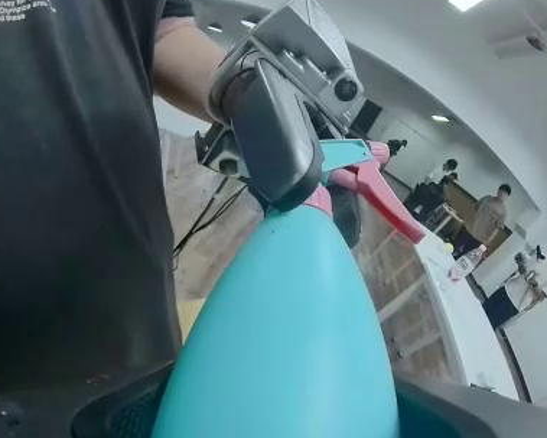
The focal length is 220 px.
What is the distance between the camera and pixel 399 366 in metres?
1.558

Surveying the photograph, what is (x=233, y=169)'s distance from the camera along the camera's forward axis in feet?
0.672

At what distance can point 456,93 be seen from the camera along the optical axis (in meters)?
2.942

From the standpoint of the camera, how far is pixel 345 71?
15.9cm
